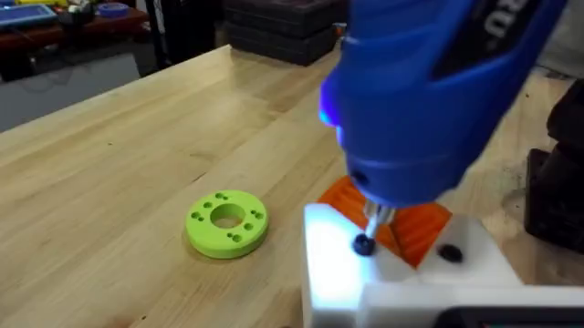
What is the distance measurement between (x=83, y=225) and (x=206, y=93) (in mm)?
353

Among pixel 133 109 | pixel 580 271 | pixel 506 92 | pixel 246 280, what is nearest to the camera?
pixel 506 92

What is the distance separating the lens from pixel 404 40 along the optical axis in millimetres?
93

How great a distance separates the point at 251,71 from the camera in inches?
29.31

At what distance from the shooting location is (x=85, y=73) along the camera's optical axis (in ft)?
4.634

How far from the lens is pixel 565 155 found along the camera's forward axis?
395mm

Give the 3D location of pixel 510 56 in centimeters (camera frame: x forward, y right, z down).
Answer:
(8.9, 5.9, -3.0)

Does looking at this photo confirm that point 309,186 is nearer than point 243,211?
No

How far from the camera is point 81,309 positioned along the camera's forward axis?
29.6cm

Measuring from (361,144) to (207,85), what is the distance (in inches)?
24.15

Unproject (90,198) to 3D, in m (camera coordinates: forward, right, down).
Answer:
(0.406, -0.243, 0.038)

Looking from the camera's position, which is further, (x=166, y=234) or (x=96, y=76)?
(x=96, y=76)

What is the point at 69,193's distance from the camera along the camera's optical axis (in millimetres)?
410

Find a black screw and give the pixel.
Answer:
(362, 245)

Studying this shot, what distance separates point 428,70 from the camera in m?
0.091

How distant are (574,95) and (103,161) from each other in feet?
1.877

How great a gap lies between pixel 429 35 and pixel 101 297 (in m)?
0.339

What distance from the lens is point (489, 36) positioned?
8.8 cm
